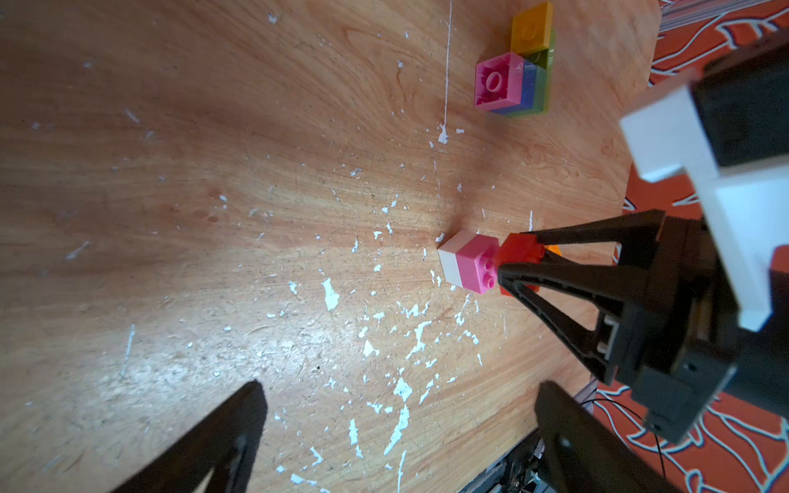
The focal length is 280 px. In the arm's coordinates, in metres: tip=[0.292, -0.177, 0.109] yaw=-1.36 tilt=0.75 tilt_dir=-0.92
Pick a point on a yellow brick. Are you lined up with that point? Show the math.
Yellow brick: pixel (532, 21)
Where the gripper would land, going straight down: (300, 307)
Error right in the image ≈ 0.202 m
Error up in the image ≈ 0.196 m
Image right, in the arm's axes = (cos(yaw), sin(yaw)) = (cos(-1.36), sin(-1.36)) = (0.209, -0.978)
Image up, in the arm's axes = (-sin(yaw), cos(yaw)) = (0.978, 0.209)
Move = error right × image right + error up × image up = 0.202 × (0.209, -0.978) + 0.196 × (0.978, 0.209) = (0.234, -0.157) m
New position = tip + move = (0.292, -0.177) + (0.234, -0.157) = (0.526, -0.334) m
Distance to move = √(0.234² + (-0.157)²) = 0.282 m
Lined up (within 0.02 m)? 0.282 ≥ 0.02, so no
